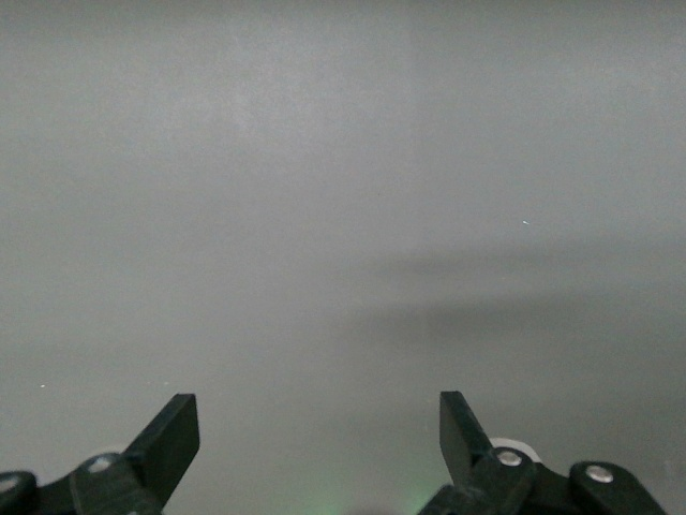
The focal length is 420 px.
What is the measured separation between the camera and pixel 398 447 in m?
0.608

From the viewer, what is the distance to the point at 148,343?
22.99 inches

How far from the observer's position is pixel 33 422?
2.031 feet

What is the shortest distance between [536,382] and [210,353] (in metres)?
0.460

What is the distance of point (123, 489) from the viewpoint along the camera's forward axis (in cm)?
9.2

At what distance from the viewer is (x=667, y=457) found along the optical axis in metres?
0.598

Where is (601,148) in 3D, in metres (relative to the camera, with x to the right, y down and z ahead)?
(0.315, -0.140, 0.507)

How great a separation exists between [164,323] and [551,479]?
563 mm

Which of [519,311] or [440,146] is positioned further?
[519,311]

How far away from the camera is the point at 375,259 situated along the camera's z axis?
0.547 meters

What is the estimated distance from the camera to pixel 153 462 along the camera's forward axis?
0.386 ft

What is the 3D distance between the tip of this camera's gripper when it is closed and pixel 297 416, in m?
0.471

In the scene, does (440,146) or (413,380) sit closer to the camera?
(440,146)

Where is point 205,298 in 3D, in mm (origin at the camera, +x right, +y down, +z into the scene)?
(-193, 50, 567)

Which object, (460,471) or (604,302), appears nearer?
(460,471)

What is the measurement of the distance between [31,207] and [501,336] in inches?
25.65

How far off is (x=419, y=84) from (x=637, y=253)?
0.356 m

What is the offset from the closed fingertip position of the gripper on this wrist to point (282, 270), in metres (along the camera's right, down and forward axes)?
(-0.075, -0.051, 0.390)

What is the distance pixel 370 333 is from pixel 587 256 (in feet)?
0.991

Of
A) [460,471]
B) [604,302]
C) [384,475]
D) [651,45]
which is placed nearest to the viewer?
[460,471]

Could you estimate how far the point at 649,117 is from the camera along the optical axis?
0.497 meters

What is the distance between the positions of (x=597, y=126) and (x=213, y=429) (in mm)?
660

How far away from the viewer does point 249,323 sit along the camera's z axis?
57.3 centimetres

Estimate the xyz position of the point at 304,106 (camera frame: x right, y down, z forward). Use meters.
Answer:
(-0.051, -0.190, 0.507)

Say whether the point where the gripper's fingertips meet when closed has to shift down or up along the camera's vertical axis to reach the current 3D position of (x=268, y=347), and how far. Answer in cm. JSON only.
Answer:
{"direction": "down", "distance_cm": 5.6}

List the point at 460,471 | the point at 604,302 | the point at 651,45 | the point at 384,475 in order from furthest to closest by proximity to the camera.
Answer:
the point at 384,475 → the point at 604,302 → the point at 651,45 → the point at 460,471

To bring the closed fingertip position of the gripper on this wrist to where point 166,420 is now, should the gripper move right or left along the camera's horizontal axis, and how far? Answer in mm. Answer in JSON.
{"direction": "left", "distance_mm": 46}
